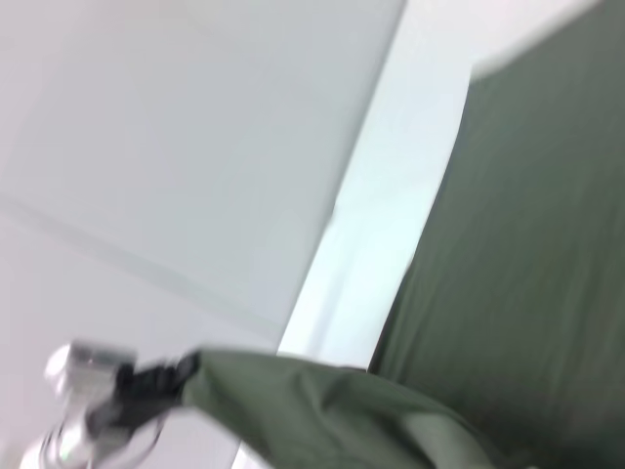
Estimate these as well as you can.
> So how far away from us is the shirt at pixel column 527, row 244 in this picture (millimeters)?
508 mm.
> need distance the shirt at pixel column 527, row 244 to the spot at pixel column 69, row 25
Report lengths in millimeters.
758 mm.
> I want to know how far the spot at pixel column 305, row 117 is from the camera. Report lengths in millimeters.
1061 mm.
